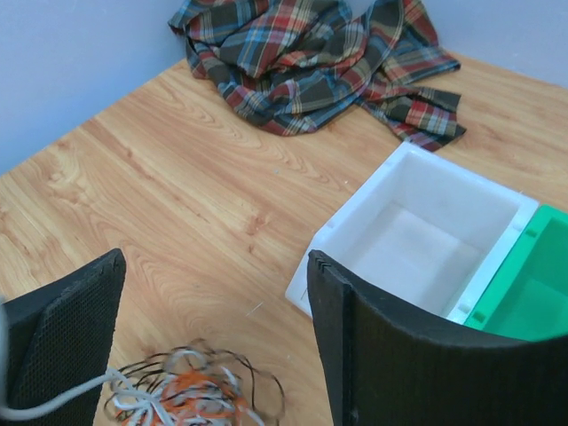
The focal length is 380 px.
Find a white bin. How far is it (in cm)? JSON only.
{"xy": [422, 232], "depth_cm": 38.8}
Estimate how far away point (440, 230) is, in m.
0.39
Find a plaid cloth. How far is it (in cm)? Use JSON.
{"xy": [299, 61], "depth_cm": 52.3}
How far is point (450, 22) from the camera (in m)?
0.54
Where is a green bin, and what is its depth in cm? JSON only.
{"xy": [544, 299], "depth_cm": 33.3}
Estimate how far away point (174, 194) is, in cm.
46.1
